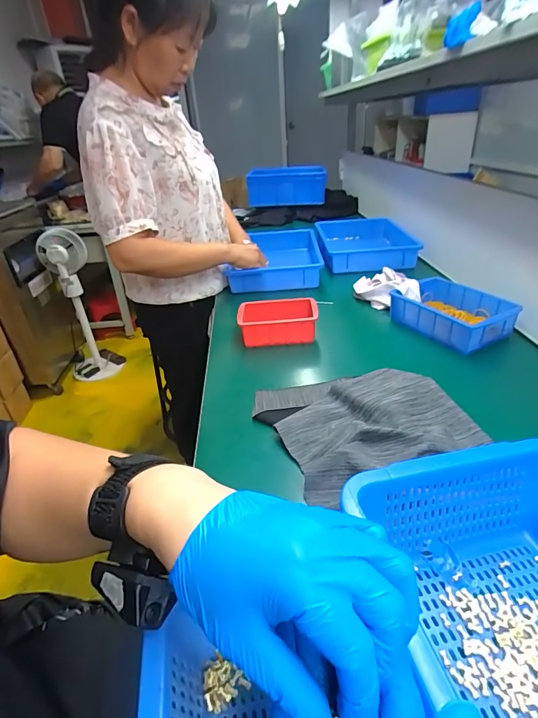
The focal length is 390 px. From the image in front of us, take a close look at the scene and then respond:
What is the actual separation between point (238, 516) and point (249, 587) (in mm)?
38

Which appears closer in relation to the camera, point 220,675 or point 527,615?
point 220,675

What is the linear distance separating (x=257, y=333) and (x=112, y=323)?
1995 mm

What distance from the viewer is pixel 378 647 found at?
186 mm

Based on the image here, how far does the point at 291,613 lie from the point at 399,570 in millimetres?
64

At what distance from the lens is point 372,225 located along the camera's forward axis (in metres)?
1.253

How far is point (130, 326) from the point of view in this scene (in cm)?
251.6

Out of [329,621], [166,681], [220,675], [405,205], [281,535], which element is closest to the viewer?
[329,621]

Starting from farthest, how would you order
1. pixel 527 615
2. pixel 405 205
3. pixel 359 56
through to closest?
pixel 405 205 → pixel 359 56 → pixel 527 615

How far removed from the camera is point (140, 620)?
23.3 centimetres

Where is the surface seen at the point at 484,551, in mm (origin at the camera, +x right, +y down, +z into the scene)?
(201, 180, 366)

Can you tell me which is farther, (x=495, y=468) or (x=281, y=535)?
(x=495, y=468)

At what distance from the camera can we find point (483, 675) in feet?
0.932

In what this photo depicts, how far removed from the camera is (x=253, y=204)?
1.659m

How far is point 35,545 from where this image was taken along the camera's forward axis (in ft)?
0.987

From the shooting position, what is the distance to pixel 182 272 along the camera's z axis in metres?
0.865

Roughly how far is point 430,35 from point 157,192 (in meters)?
0.794

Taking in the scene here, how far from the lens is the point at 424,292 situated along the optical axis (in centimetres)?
81.1

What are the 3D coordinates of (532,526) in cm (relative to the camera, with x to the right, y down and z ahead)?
(25.1, 16.0, 37.4)

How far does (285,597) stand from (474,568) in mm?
261

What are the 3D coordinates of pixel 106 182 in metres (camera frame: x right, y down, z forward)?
(-0.312, -0.340, 0.754)

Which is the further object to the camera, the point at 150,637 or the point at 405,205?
the point at 405,205

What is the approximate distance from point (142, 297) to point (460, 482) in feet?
2.662
